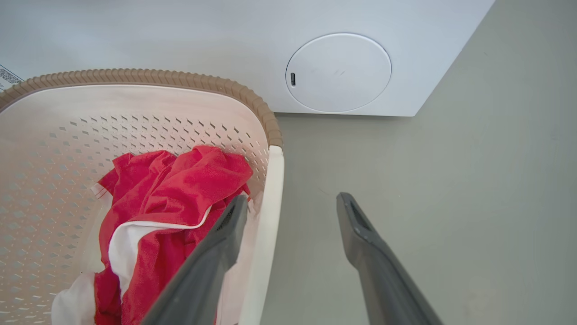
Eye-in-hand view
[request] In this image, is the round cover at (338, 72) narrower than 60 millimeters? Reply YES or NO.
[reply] NO
